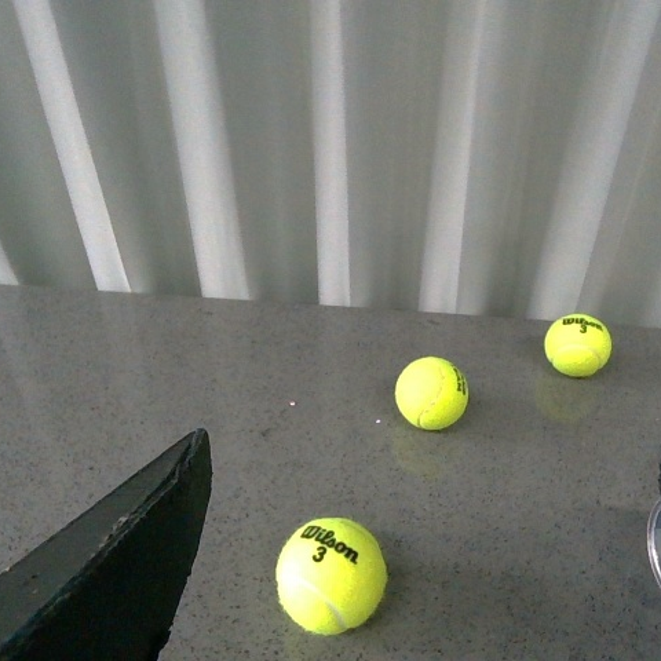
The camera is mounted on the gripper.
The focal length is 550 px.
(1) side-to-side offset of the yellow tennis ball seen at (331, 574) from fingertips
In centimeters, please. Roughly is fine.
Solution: 4 centimeters to the left.
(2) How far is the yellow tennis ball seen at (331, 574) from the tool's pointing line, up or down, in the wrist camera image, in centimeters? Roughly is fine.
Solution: 21 centimeters down.
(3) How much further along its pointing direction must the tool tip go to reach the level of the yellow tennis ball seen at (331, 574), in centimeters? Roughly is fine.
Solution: 13 centimeters.
